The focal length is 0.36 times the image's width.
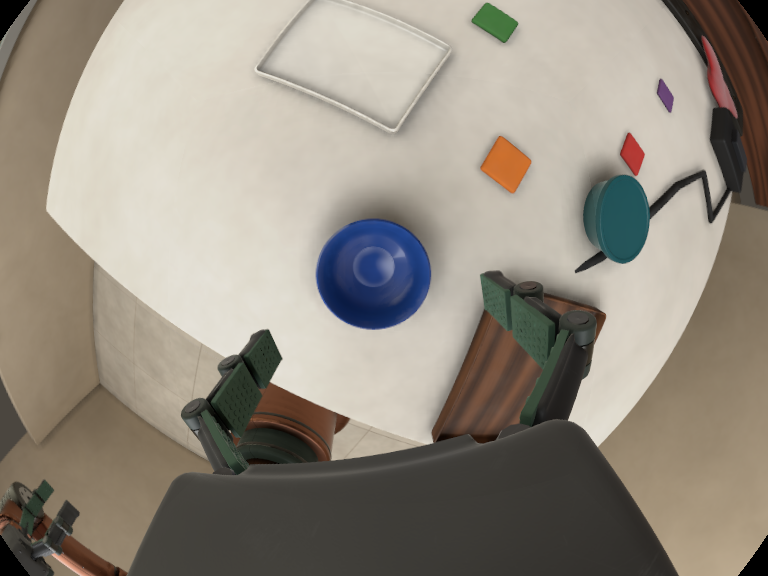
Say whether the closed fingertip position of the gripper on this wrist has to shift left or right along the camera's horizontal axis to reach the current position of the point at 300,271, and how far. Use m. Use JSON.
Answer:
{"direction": "left", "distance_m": 0.089}

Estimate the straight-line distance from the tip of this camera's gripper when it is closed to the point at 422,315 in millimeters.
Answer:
162

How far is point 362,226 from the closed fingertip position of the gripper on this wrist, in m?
0.116

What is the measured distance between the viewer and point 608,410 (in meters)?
0.417

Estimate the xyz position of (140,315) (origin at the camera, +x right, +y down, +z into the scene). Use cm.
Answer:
(-136.6, 15.4, 111.1)

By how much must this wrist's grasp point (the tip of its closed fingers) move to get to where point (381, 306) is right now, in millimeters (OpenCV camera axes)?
(3, 0, 128)

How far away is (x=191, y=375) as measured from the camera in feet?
4.050

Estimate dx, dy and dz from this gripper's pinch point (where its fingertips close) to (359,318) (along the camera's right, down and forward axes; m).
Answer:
(-0.020, 0.011, 0.112)

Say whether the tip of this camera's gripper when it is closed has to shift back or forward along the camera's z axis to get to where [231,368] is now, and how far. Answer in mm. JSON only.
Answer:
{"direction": "back", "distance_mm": 43}

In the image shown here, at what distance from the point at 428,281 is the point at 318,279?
105 mm

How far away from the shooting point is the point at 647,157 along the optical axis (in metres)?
0.256

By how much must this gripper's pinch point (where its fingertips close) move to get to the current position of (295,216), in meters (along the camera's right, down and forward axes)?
(-0.090, -0.097, 0.111)

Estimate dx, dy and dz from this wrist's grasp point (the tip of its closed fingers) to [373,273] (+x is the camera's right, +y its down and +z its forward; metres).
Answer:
(-0.006, -0.036, 0.127)

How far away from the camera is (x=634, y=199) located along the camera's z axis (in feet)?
0.781

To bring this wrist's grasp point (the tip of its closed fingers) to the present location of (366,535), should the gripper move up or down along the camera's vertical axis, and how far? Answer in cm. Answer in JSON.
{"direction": "down", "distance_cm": 1.6}

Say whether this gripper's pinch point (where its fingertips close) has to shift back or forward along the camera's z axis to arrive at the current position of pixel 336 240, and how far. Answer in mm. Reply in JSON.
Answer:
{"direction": "forward", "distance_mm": 85}

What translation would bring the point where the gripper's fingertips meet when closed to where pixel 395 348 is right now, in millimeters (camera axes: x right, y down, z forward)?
(20, 55, 166)

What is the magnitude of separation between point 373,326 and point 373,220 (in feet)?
0.343

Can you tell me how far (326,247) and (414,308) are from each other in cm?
10.3

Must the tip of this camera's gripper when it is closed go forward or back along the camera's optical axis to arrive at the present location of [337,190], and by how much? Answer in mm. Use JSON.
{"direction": "forward", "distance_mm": 104}
